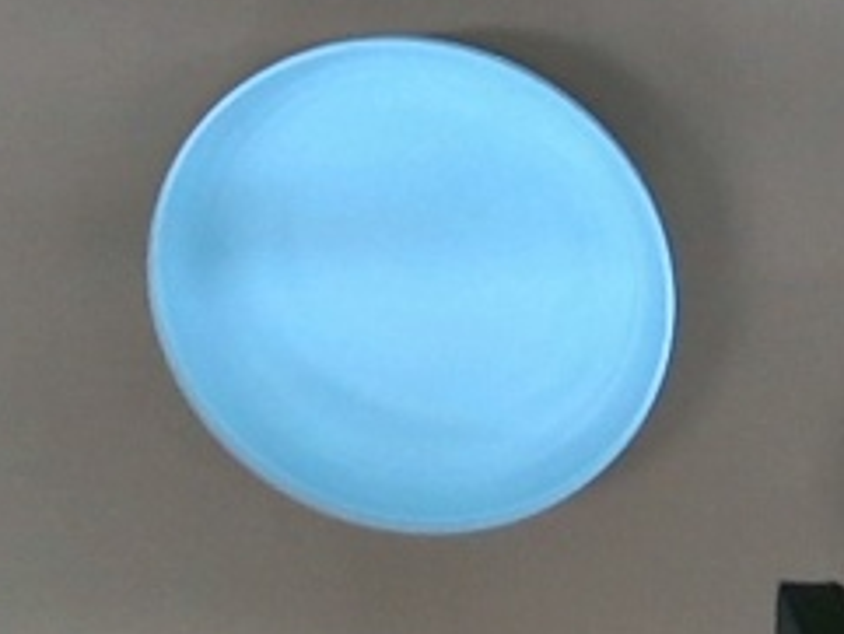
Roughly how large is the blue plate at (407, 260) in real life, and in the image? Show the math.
Real size ≈ 19.5 cm
Edges: (152, 285), (674, 285)
Size in the image = 674 - 152 = 522 px
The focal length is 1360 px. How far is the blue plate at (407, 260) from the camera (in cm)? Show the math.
Distance from the camera = focal length * real size / size in the image = 1360 * 19.5 / 522 = 50.8 cm
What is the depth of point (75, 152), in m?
0.527
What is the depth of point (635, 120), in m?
0.488
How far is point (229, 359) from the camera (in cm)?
52.5
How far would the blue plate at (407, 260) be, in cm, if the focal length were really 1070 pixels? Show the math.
Distance from the camera = focal length * real size / size in the image = 1070 * 19.5 / 522 = 40.0 cm
